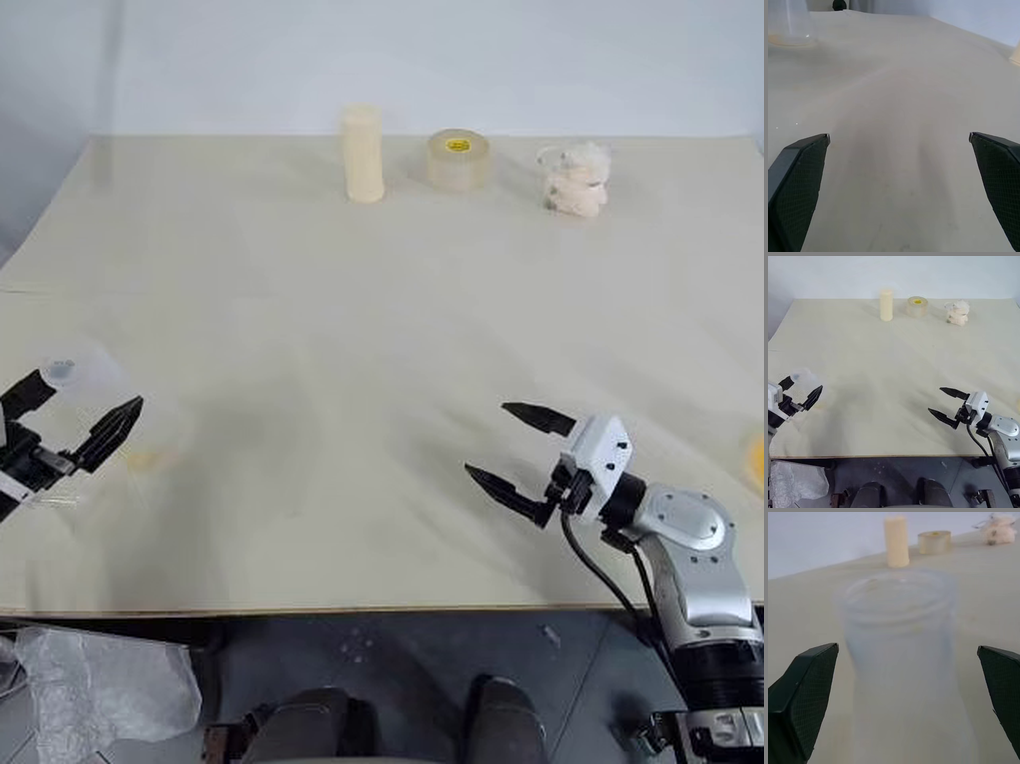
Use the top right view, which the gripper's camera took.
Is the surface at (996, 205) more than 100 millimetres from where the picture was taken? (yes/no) No.
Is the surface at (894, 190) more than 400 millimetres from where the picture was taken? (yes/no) No.
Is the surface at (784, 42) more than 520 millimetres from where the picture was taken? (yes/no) No.
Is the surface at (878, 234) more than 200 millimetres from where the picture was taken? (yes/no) No.
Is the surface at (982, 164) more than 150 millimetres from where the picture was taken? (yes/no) No.
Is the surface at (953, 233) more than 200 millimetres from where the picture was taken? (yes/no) No.
